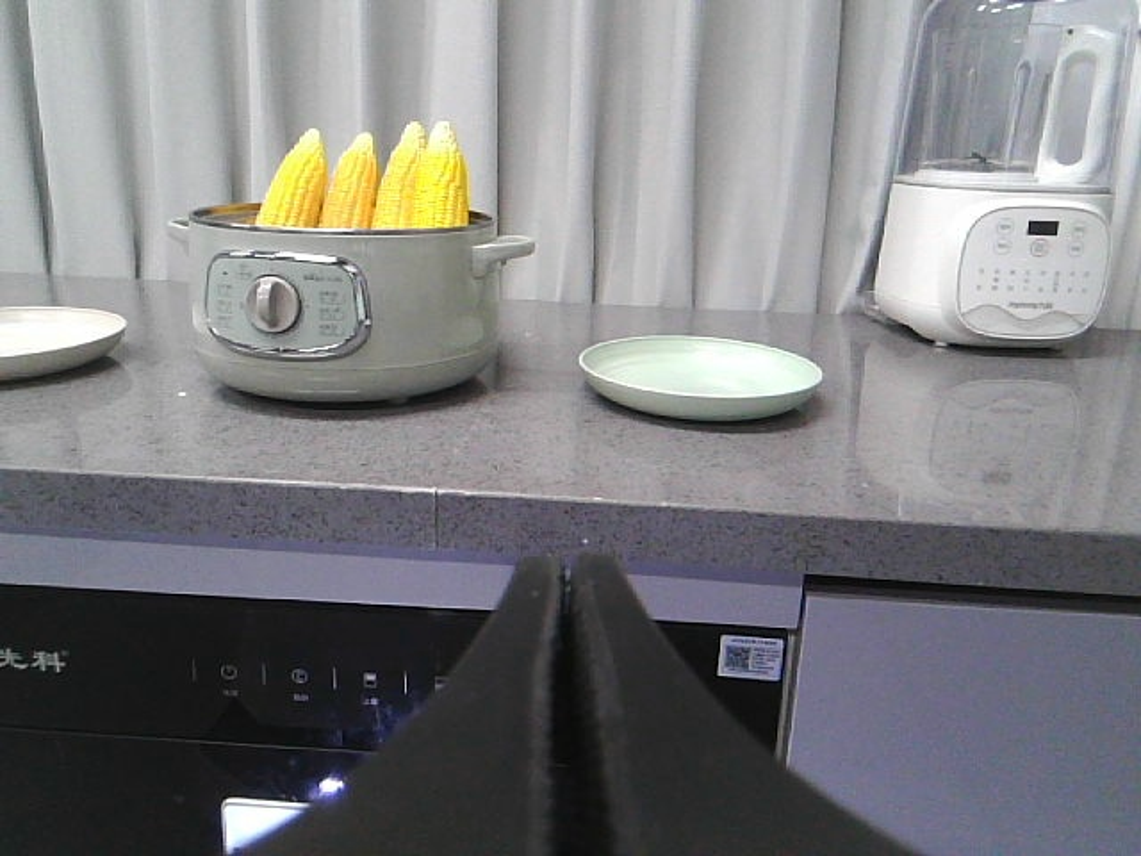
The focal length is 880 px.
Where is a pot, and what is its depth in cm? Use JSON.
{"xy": [307, 312], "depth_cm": 61.6}
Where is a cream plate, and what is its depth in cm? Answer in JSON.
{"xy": [703, 378], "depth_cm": 76.9}
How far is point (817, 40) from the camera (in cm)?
101.6
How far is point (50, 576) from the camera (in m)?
0.576
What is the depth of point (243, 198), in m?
1.154
